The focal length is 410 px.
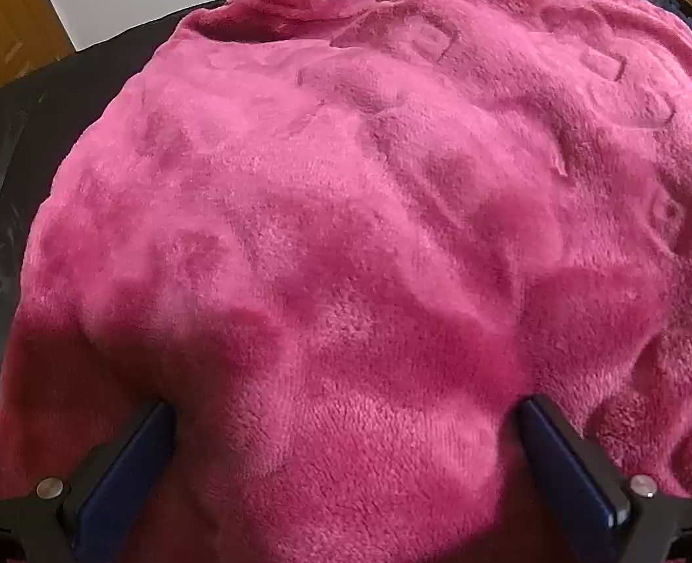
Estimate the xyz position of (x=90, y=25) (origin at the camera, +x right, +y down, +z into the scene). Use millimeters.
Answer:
(-973, -969, 1067)

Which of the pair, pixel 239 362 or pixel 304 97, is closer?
pixel 239 362

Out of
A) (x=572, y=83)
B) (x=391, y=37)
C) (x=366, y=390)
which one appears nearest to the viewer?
(x=366, y=390)

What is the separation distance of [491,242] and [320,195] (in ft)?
0.160

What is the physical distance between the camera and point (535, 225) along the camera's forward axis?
0.344ft

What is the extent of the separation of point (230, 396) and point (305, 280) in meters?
0.034

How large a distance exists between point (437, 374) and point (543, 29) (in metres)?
0.155

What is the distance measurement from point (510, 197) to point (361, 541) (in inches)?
3.86

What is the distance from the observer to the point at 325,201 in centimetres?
10.8

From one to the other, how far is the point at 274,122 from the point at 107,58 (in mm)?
189

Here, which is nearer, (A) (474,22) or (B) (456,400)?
(B) (456,400)

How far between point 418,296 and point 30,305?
12.0cm

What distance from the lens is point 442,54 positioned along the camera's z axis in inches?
5.40

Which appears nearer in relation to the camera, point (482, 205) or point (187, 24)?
point (482, 205)

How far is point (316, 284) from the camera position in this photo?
0.101m

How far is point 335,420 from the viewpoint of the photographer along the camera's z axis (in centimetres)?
8.7

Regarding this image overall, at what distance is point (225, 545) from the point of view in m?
0.083

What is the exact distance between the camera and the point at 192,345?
0.096 meters

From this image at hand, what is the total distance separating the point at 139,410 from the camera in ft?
0.301

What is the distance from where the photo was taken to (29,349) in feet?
0.326

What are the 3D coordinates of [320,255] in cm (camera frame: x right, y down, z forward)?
(-0.7, -0.7, 10.3)

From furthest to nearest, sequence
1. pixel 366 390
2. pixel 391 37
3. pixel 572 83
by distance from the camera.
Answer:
pixel 391 37 > pixel 572 83 > pixel 366 390

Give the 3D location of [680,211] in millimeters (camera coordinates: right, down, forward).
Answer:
(105, -22, 93)
